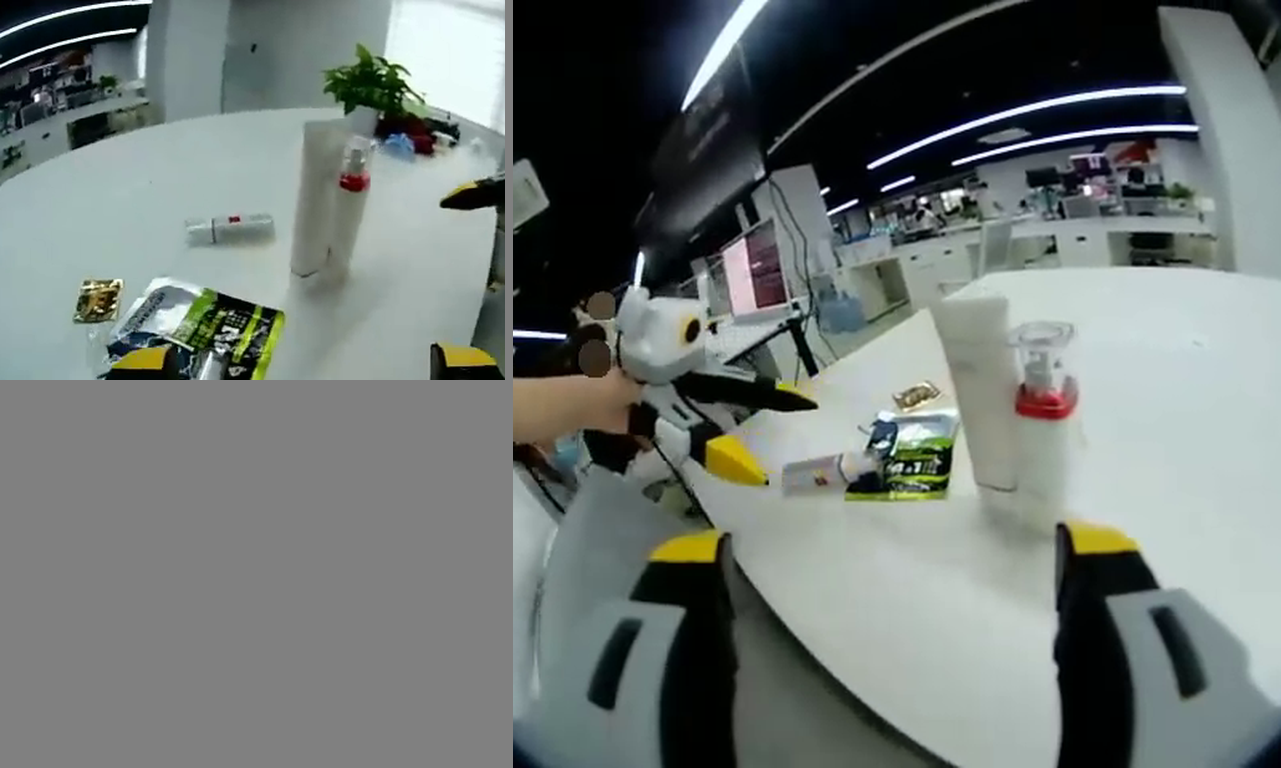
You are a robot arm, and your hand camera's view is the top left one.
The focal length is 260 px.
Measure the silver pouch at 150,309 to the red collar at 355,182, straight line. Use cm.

around 24.9 cm

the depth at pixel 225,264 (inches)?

around 12.5 in

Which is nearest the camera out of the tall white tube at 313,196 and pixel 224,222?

the tall white tube at 313,196

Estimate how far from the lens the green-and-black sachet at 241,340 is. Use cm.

around 21.8 cm

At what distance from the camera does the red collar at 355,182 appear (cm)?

around 24.3 cm

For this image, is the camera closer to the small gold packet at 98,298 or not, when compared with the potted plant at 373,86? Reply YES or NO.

YES

